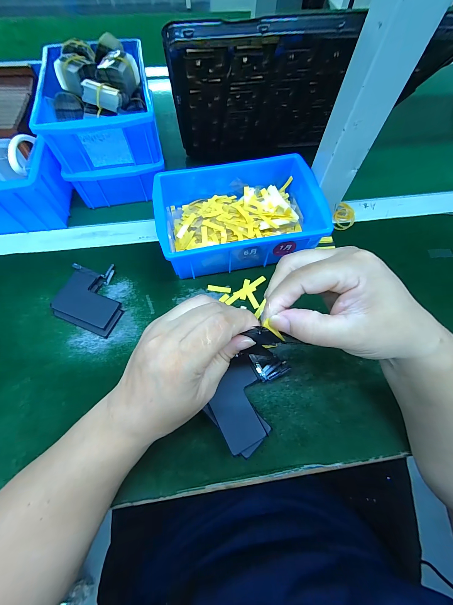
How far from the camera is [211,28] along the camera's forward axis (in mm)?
204

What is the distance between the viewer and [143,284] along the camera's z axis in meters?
0.327

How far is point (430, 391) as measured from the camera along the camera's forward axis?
185 millimetres

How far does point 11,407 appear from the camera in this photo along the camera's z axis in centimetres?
25.9

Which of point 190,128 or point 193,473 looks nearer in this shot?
point 193,473

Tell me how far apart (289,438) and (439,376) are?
0.142 meters

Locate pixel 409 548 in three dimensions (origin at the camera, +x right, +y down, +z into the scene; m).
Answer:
(0.284, 0.381, 0.389)

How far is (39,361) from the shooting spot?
28.1 centimetres

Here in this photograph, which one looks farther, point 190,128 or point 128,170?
point 190,128

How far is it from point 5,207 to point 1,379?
0.212 meters

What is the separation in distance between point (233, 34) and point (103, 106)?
177 mm

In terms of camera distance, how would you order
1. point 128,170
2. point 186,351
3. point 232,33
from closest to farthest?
point 186,351
point 232,33
point 128,170

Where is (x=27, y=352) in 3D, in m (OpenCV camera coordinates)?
(-0.226, 0.057, 0.285)

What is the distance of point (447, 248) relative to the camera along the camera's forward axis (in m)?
0.363

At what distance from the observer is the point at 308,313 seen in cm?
16.0

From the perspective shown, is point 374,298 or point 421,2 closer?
point 374,298

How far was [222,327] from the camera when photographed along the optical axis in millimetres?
151

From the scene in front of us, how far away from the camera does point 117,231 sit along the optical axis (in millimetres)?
367

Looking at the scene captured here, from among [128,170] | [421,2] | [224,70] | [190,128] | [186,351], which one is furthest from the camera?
[190,128]

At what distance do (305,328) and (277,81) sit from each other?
288 mm

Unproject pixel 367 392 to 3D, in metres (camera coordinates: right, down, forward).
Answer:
(0.153, 0.098, 0.273)

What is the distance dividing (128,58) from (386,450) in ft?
1.751

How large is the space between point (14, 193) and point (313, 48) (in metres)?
0.357
